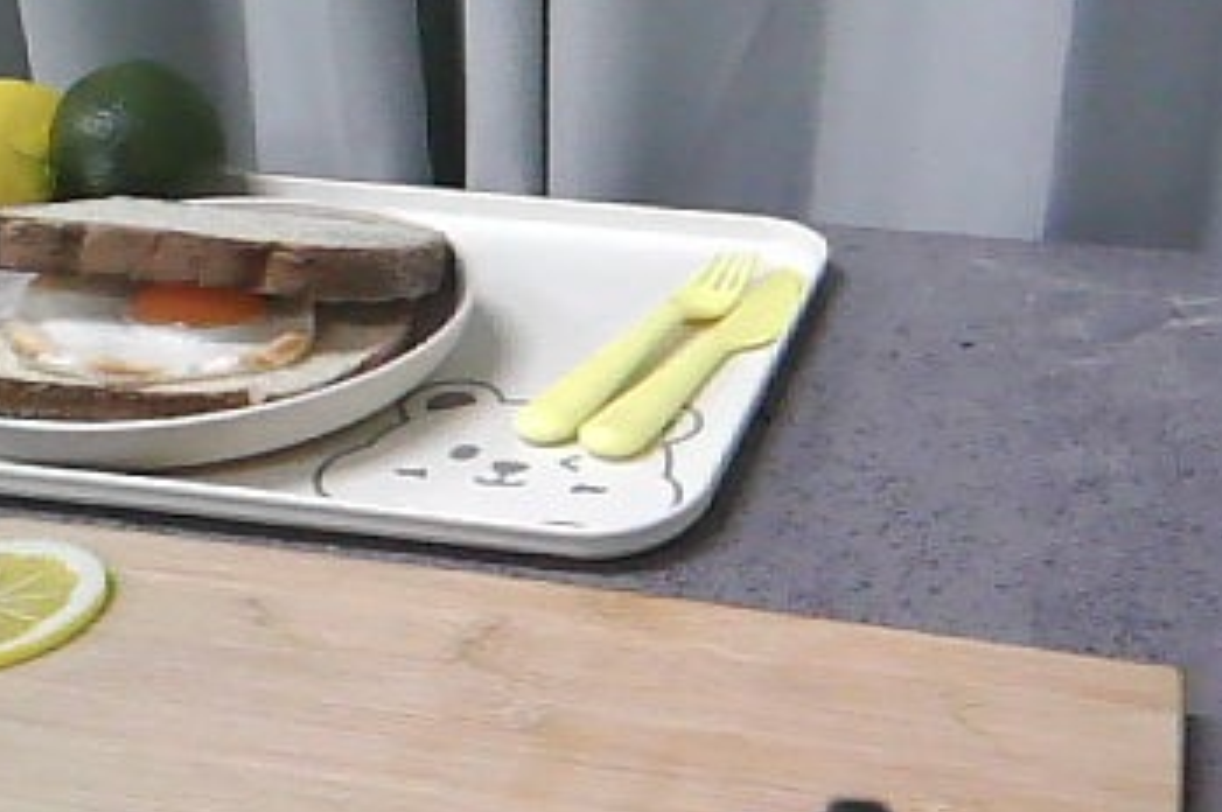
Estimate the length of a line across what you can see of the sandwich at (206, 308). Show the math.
True size: about 14.5 cm
Edges: (12, 308), (453, 308)
Size in the image = 453 - 12 = 441 px
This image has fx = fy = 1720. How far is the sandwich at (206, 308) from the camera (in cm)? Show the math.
Distance from the camera = focal length * true size / size in the image = 1720 * 14.5 / 441 = 56.6 cm
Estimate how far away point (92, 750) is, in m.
0.392
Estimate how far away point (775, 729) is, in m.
0.402
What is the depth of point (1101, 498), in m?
0.538
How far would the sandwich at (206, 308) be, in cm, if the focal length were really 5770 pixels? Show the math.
Distance from the camera = focal length * true size / size in the image = 5770 * 14.5 / 441 = 189.7 cm
